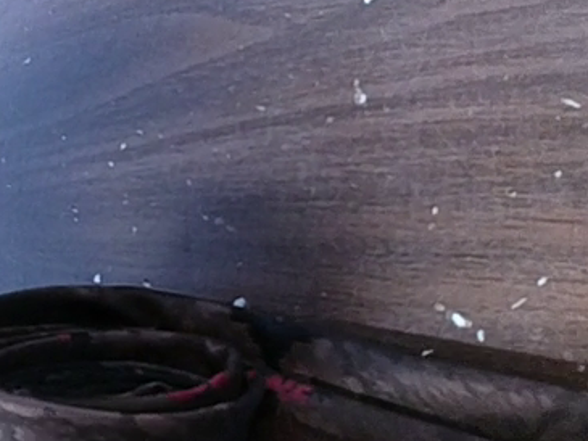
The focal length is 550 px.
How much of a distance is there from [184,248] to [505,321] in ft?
0.27

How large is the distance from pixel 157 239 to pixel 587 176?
0.11 meters

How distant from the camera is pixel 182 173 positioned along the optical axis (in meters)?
0.14

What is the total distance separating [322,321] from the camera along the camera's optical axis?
4.45 inches

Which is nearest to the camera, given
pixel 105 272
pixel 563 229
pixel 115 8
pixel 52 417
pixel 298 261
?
pixel 52 417

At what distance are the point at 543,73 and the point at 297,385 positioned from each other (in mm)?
79

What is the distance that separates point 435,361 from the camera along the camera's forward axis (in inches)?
3.85

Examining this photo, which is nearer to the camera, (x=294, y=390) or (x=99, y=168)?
(x=294, y=390)

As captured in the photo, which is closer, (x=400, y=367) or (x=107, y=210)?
(x=400, y=367)

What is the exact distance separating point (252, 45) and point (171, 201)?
47mm

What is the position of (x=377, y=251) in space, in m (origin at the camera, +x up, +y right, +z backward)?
(-0.006, 0.017, -0.109)

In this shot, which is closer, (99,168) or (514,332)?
(514,332)

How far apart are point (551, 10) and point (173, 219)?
105 mm

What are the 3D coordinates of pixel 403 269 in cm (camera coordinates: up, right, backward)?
(-0.9, 2.2, -10.6)

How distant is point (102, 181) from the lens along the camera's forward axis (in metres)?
0.16

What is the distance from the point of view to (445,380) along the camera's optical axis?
9.4cm

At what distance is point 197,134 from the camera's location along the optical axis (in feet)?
0.47

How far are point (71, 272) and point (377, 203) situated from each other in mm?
103

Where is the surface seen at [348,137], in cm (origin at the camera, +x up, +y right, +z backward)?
(1.8, 1.2, -11.8)

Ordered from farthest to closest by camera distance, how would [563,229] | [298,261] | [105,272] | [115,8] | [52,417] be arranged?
[115,8]
[105,272]
[298,261]
[563,229]
[52,417]

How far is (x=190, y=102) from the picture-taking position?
0.482 feet

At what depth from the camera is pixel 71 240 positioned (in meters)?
0.17

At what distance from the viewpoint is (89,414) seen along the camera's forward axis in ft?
0.23
